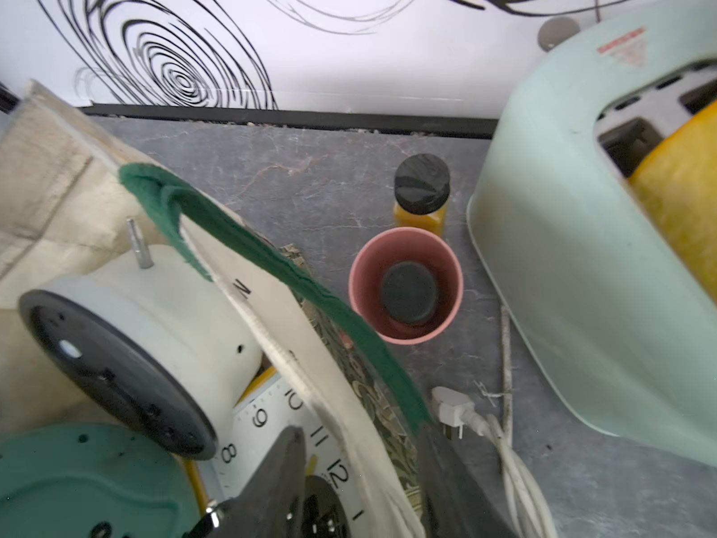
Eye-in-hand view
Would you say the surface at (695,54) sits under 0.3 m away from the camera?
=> Yep
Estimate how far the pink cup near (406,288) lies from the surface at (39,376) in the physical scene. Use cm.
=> Around 21.8 cm
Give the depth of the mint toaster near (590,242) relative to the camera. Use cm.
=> Around 14.7 cm
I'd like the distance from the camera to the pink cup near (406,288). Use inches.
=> Around 8.0 in
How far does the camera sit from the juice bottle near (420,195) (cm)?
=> Around 22.4 cm
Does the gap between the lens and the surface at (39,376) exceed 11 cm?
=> Yep
